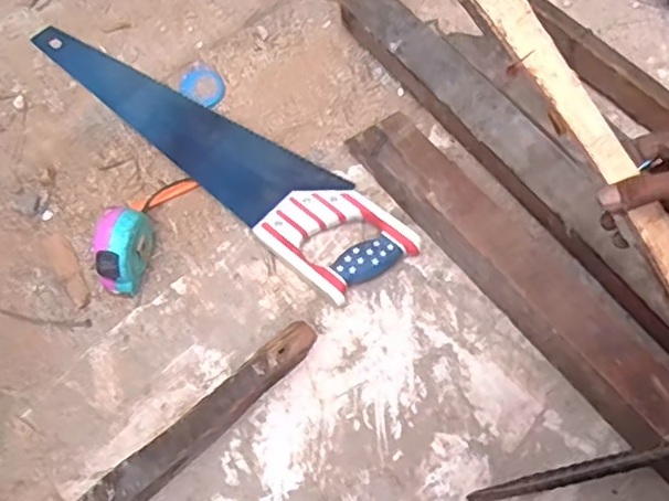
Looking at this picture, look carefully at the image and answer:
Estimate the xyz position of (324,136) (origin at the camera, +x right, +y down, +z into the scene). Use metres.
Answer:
(-0.013, -0.137, 0.766)

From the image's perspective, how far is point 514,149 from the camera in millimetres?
706

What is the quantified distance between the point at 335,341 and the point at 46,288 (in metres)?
0.31

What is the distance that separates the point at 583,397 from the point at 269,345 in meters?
0.32

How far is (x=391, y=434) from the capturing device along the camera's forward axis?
628mm

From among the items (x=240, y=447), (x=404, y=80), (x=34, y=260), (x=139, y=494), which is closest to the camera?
(x=139, y=494)

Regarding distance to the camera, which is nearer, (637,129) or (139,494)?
(139,494)

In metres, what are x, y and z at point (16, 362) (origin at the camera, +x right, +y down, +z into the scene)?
(-0.325, 0.114, 0.653)

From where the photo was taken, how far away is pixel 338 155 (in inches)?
29.62

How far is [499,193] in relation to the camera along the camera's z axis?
728 millimetres

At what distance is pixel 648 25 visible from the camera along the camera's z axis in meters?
0.84

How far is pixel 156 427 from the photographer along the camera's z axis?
62.0 cm

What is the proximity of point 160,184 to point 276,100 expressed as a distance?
17.7 centimetres

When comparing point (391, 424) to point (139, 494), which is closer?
point (139, 494)

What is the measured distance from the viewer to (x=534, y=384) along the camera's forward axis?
649mm

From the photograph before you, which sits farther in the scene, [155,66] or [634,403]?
[155,66]

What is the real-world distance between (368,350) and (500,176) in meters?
0.25

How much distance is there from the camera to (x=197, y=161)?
72.8 cm

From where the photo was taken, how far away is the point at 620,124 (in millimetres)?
765

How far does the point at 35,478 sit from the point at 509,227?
20.21 inches

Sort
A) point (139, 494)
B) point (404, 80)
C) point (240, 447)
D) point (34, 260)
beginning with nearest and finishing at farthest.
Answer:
point (139, 494)
point (240, 447)
point (34, 260)
point (404, 80)

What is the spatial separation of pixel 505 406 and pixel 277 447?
23.0 cm

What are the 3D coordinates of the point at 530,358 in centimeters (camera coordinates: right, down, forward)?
(20.2, 11.1, 65.8)
